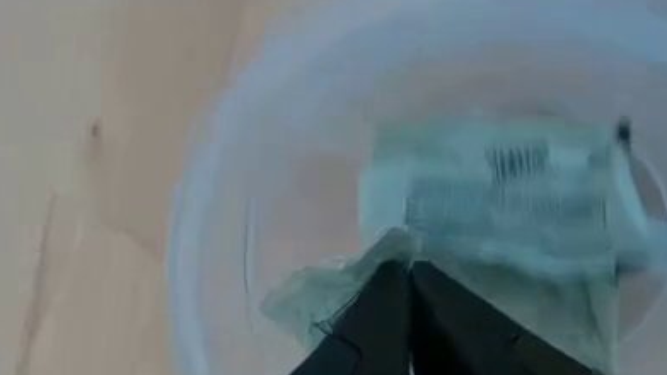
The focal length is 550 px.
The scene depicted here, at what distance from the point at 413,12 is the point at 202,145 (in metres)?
0.066

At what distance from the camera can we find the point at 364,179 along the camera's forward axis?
0.418 feet

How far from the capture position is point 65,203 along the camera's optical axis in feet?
0.566

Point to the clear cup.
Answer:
[210,212]

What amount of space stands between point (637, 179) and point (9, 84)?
0.176m

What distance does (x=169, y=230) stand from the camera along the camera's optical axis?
15.9 cm

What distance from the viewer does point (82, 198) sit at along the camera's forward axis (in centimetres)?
17.0

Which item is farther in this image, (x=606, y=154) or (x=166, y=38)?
(x=166, y=38)

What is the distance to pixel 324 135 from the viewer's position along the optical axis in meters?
0.136

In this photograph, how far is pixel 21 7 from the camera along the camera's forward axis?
0.164 m

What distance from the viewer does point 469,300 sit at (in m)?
0.086

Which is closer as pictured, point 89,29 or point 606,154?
point 606,154

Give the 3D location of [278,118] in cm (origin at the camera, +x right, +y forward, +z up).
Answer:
(-1.4, 14.0, 1.7)

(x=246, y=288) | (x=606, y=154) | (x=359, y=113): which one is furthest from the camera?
(x=246, y=288)

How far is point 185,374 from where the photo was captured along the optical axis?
16.8cm

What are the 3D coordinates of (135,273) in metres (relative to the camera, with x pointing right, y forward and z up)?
(-0.059, 0.168, -0.026)

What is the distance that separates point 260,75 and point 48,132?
7.5cm

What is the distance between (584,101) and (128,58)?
0.117m
